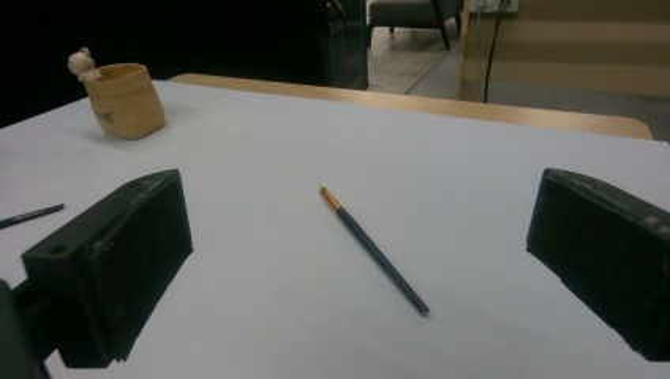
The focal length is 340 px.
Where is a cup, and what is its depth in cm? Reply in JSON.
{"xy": [127, 106], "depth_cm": 41.1}
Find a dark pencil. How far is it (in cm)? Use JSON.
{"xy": [19, 218], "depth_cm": 30.9}
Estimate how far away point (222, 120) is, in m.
0.462
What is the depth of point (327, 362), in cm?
18.2
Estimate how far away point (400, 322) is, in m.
0.197
